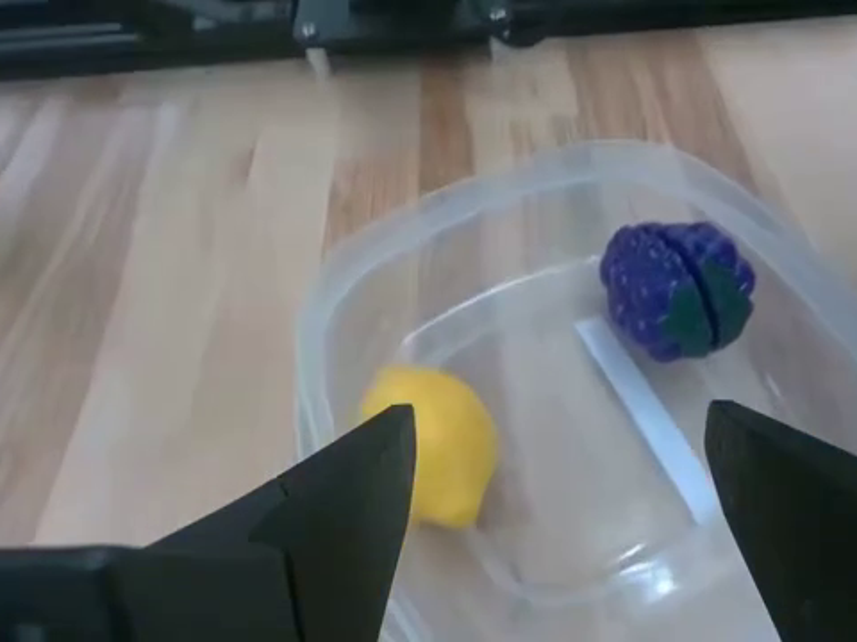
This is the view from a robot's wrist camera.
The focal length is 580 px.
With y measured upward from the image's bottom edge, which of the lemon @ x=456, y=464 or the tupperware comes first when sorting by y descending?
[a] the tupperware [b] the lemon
a
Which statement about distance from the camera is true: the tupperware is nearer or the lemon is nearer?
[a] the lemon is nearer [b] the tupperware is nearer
a
